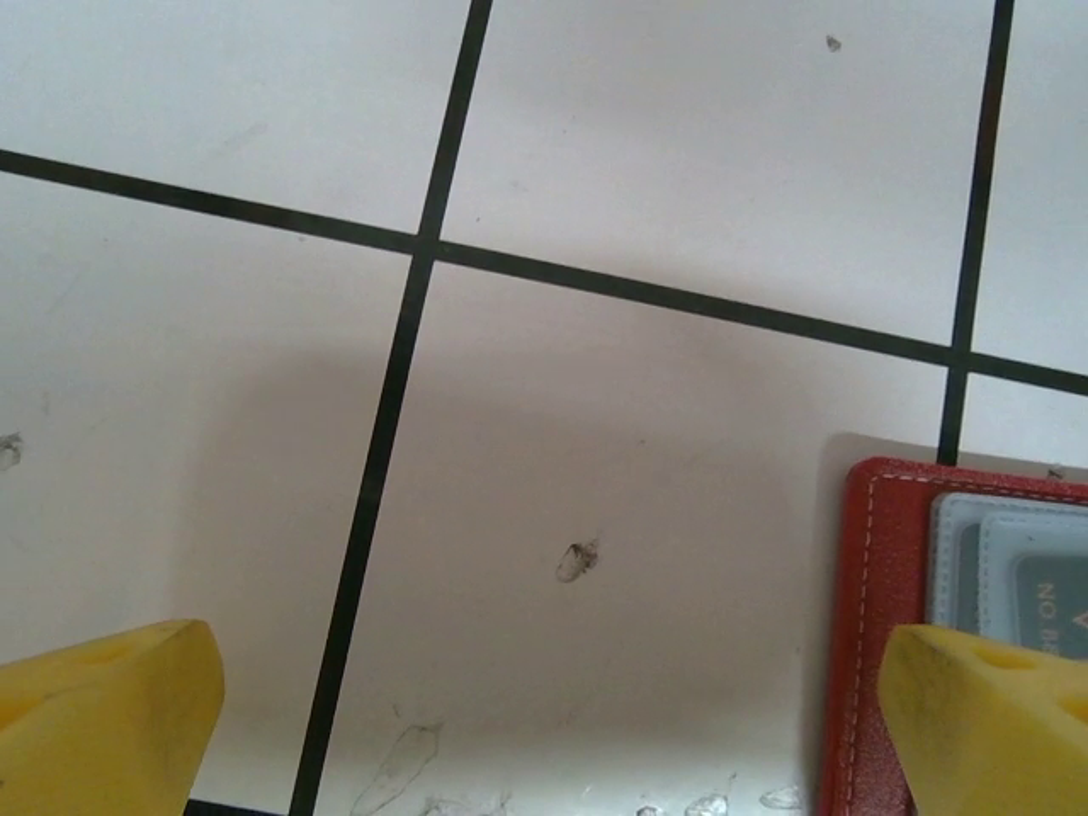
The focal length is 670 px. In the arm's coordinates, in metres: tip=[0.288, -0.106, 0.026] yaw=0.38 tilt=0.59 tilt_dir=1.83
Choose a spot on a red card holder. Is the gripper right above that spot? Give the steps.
Red card holder: pixel (889, 492)
Spot straight below the gripper: (539, 628)
Offset right in the picture ≈ 0.060 m
Offset up in the picture ≈ 0.023 m
Picture right, in the arm's axes = (cos(yaw), sin(yaw)) = (cos(0.38), sin(0.38)) = (0.929, 0.371)
Picture up, in the arm's axes = (-sin(yaw), cos(yaw)) = (-0.371, 0.929)
Move = offset right × picture right + offset up × picture up = 0.060 × (0.929, 0.371) + 0.023 × (-0.371, 0.929) = (0.047, 0.044) m
Target = tip + move = (0.288, -0.106) + (0.047, 0.044) = (0.335, -0.062) m
Length of the move = √(0.047² + 0.044²) = 0.064 m
Lined up (within 0.02 m)? 0.064 ≥ 0.02, so no
